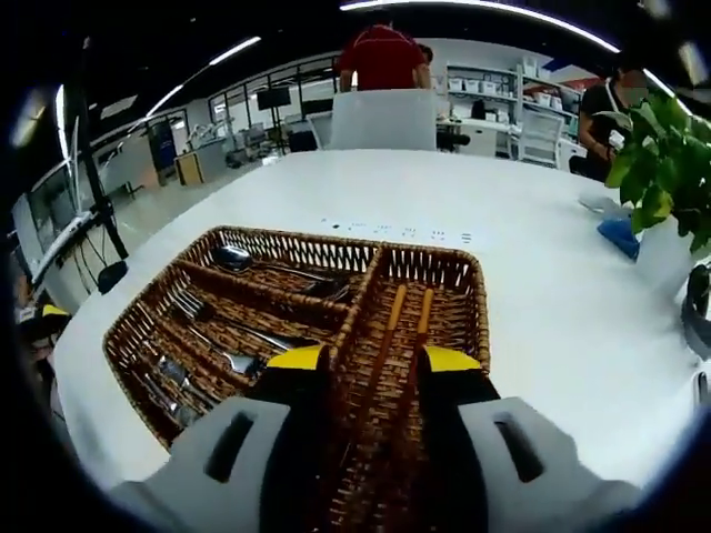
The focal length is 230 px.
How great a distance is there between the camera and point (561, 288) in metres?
0.23

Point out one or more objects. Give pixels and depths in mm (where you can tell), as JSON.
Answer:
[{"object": "white table", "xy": [556, 322], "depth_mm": 193}, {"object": "wicker basket", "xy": [467, 333]}]

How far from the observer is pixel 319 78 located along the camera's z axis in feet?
12.86

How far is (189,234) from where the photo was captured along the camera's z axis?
0.40 m

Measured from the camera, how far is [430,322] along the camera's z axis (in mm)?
207

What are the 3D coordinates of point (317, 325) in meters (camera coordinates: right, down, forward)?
(-0.046, 0.069, 0.203)

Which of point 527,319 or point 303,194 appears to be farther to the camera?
point 303,194

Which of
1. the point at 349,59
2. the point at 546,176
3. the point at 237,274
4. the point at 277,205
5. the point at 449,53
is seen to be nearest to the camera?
the point at 237,274

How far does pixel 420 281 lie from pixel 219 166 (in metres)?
5.03

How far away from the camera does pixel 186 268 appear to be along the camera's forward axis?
0.24 m

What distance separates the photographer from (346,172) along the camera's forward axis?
0.62 meters

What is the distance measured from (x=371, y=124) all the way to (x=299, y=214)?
654 mm

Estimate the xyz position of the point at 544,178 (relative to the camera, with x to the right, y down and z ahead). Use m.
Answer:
(0.581, -0.234, 0.590)

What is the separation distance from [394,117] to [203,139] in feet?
17.21

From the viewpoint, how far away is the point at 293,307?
0.20m

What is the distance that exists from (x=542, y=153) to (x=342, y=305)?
2384 mm

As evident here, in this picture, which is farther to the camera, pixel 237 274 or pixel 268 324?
pixel 237 274

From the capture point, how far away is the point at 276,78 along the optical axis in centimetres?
393.9
